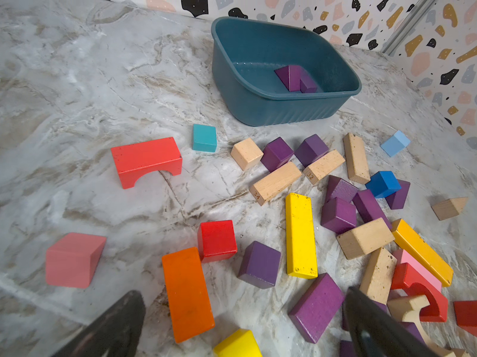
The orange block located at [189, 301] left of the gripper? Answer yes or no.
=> yes
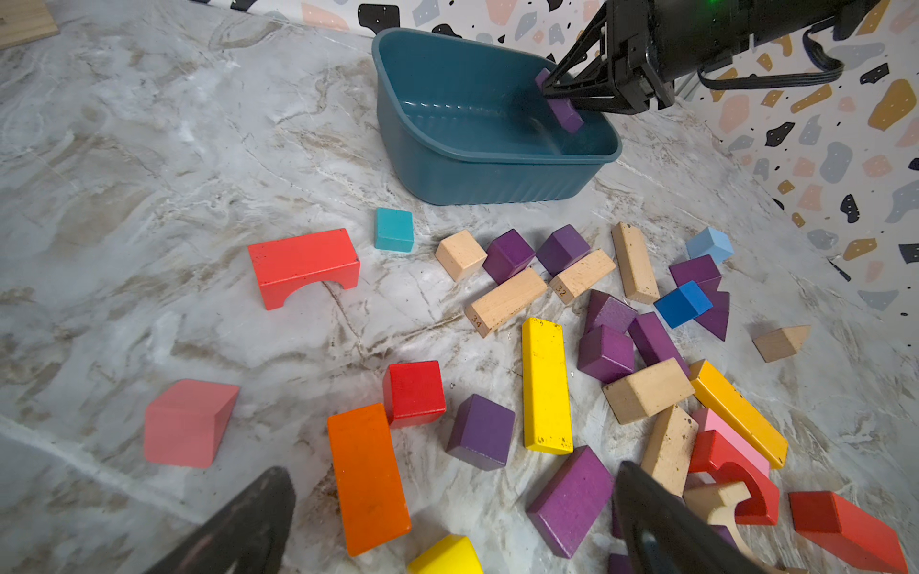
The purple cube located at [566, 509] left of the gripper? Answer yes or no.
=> no
